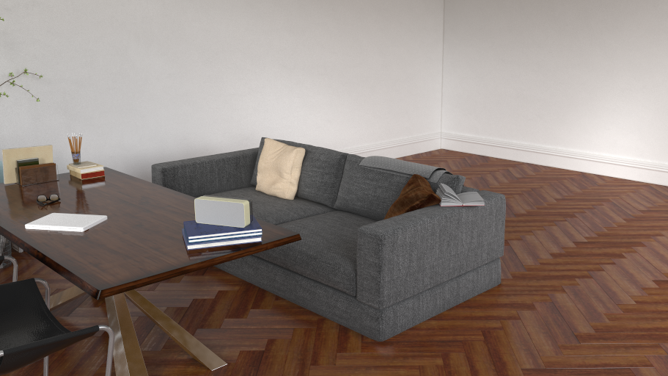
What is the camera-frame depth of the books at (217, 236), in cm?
317.6
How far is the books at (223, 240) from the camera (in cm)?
316.7
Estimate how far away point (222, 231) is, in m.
3.16
